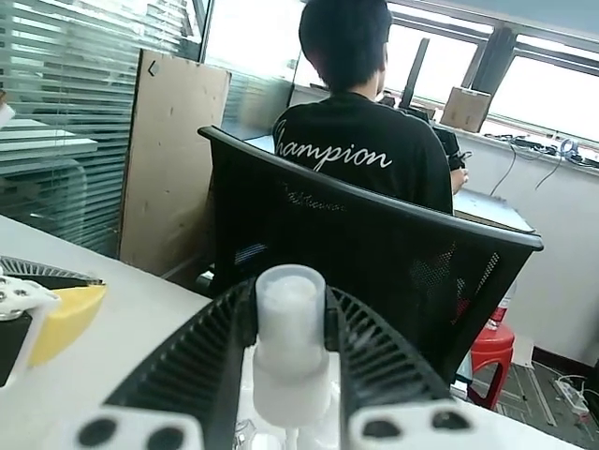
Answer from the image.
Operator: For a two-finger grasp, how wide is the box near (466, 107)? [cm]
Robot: Approximately 17.9 centimetres.
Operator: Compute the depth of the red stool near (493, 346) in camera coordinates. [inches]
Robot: Approximately 59.9 inches.
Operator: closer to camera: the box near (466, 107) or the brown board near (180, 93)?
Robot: The brown board.
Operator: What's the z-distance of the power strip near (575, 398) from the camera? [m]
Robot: Approximately 1.975 metres.
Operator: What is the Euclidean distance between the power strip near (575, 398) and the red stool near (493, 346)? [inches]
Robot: Approximately 32.6 inches.
